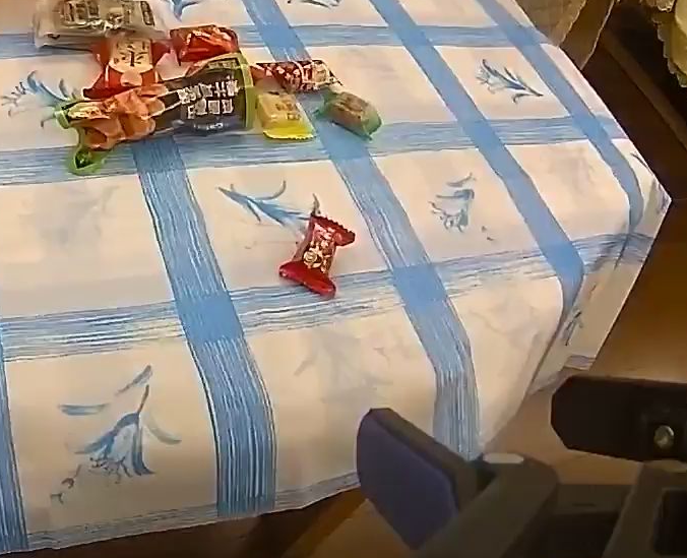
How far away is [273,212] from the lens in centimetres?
41.9

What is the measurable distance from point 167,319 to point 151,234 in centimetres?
5.3

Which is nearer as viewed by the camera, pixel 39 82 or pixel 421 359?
pixel 421 359

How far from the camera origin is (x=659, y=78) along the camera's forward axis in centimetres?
218.1

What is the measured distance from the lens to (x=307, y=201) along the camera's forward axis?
0.43 metres

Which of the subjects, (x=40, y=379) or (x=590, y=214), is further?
(x=590, y=214)

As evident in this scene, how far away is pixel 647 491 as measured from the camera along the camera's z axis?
8.9 centimetres

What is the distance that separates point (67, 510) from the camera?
1.000 feet

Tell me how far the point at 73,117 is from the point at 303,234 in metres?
0.14

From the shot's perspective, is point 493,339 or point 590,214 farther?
point 590,214

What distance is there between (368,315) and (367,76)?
0.679 feet

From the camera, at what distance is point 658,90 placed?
7.056 ft

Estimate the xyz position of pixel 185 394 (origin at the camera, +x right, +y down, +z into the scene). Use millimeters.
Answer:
(-70, 52, 333)

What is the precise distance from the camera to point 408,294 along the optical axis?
1.363ft

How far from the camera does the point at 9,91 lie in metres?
0.41

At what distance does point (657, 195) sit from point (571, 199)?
0.408 ft

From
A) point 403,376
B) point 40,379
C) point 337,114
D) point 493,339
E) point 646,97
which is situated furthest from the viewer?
point 646,97

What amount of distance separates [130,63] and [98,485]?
0.24m

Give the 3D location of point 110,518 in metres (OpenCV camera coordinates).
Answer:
(-0.100, 0.109, 0.317)

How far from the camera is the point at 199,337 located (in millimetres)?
355

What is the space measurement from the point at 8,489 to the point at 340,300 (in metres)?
0.19

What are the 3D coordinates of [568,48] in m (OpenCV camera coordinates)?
(0.387, -0.365, 1.177)

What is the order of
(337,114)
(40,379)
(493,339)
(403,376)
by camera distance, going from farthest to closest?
(337,114), (493,339), (403,376), (40,379)
